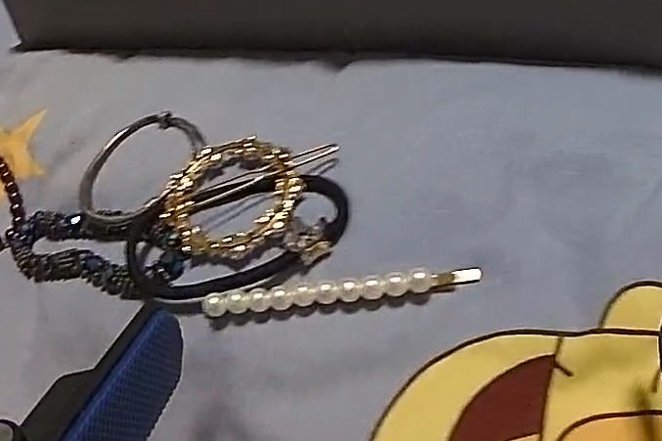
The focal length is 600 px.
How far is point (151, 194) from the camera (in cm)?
17.4
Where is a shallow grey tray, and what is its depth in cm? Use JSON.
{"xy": [484, 14], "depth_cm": 18.9}
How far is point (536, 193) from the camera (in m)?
0.157
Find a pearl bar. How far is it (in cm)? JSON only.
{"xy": [375, 287], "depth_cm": 14.1}
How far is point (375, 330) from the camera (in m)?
0.138
